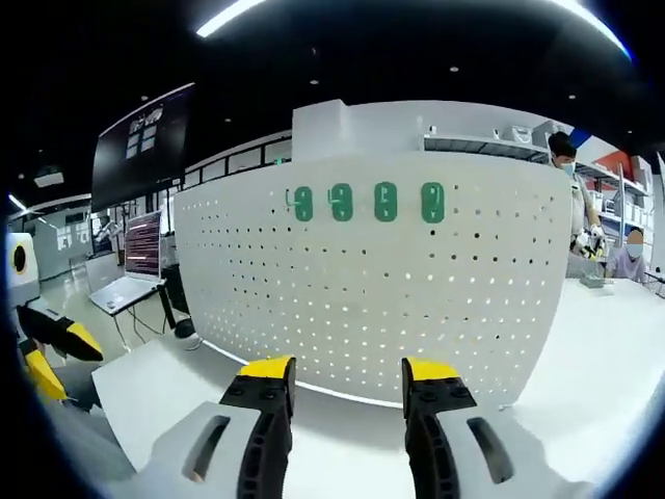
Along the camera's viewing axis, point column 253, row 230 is 12 in out.
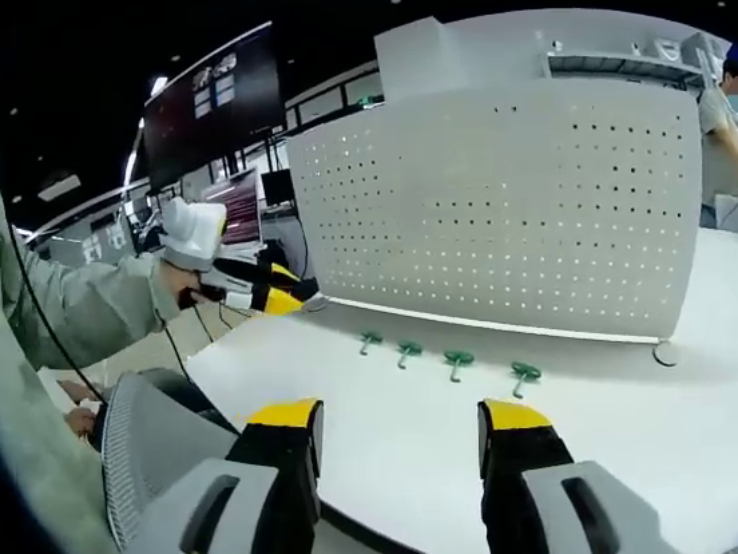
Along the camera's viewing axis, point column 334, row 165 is 19 in out.
